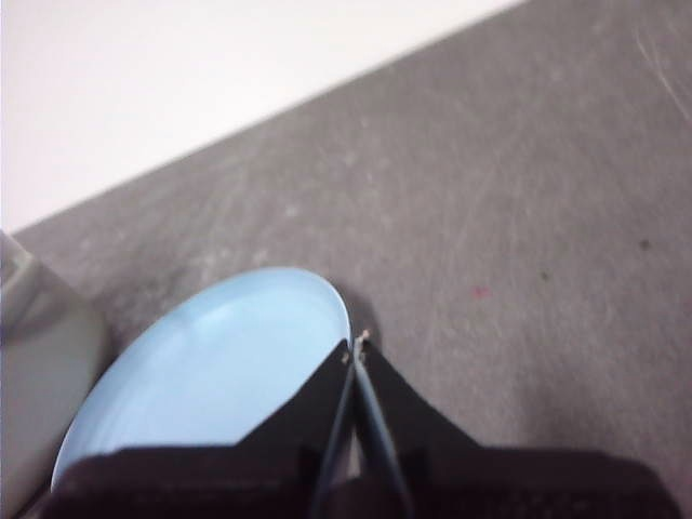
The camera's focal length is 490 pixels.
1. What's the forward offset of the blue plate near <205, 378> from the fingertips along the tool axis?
16.8 cm.
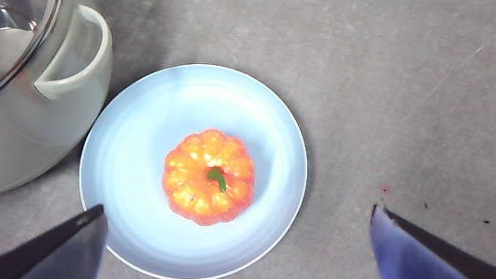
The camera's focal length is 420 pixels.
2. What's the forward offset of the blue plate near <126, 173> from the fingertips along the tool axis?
23.3 cm.
